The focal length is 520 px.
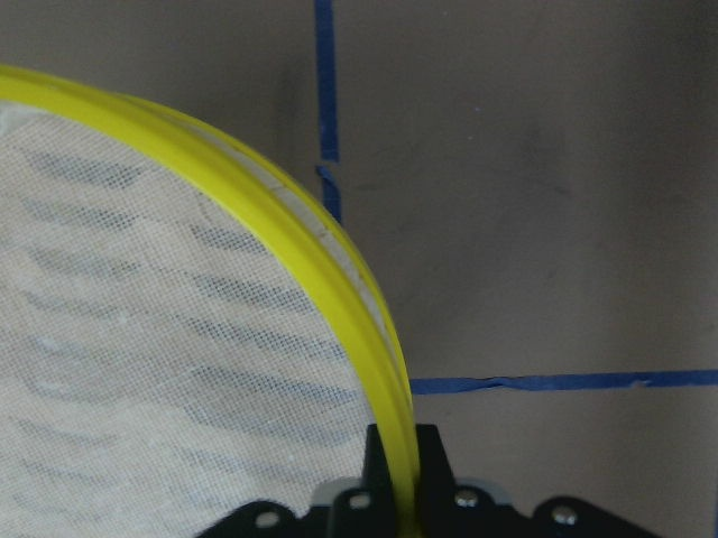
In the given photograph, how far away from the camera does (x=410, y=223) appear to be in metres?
0.29

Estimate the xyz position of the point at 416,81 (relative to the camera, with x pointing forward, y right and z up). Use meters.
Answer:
(0.282, 0.030, 0.102)

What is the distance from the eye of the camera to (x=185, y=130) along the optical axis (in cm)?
11.6

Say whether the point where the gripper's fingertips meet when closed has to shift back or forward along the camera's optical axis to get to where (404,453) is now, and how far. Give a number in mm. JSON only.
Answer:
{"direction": "back", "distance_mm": 35}

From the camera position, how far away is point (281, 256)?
0.379 feet

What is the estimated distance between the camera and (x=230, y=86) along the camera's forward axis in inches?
11.11

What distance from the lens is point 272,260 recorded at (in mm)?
145

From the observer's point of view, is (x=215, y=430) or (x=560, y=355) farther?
(x=560, y=355)

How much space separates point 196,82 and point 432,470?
23.9 cm

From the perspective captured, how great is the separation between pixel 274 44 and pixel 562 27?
15.4 centimetres

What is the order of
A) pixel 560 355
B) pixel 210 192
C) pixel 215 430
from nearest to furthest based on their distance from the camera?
pixel 210 192
pixel 215 430
pixel 560 355

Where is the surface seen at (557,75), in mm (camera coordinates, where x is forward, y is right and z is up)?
(282, 106, 105)

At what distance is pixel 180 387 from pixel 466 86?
0.704 feet

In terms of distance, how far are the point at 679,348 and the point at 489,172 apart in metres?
0.16

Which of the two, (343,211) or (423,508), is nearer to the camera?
(423,508)

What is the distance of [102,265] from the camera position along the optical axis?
151 mm

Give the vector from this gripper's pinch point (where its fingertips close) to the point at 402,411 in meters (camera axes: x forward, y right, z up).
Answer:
(-0.034, -0.002, 0.023)

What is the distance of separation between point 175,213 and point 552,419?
0.26 meters

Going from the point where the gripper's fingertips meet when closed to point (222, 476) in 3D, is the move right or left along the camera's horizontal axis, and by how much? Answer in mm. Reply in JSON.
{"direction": "left", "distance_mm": 55}

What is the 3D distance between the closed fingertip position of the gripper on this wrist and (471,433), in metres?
0.17

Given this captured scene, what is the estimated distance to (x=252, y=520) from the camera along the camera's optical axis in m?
0.10

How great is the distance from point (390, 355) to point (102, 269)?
88 mm

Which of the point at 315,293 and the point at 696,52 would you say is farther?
the point at 696,52

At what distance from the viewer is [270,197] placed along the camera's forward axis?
0.382 feet

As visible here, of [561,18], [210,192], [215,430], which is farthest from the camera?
[561,18]

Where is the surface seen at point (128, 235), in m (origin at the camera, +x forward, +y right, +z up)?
(0.147, -0.066, 0.009)

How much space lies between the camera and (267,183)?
122 millimetres
